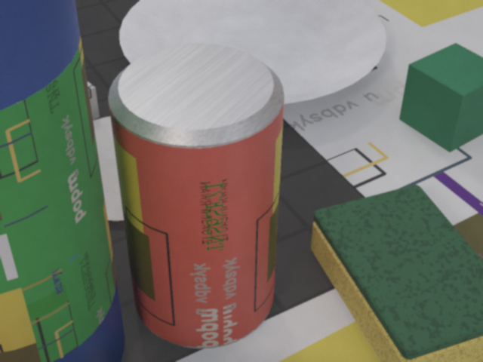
[request] Is the distance from the camera to the can at column 199, row 189 smaller than the distance from the camera to the block at column 445, row 96?
[reply] yep
[request] So how far away from us is the plate at column 271, row 33 in this picture (inches)?
[reply] 21.5 inches
[request] I want to know how far the point at column 72, row 273 is from the camera. Report lengths in inches.
[reply] 10.6 inches
[request] Between the can at column 199, row 189 and the plate at column 271, row 33, what's the distance (inches)?
[reply] 11.6 inches
[request] Roughly how far is the block at column 445, row 96 from the point at column 232, row 185 in the actual scene (inches)?
[reply] 8.0 inches
[request] Checking: how far is the point at column 20, row 322 from my camera right now (inches)?
[reply] 10.5 inches
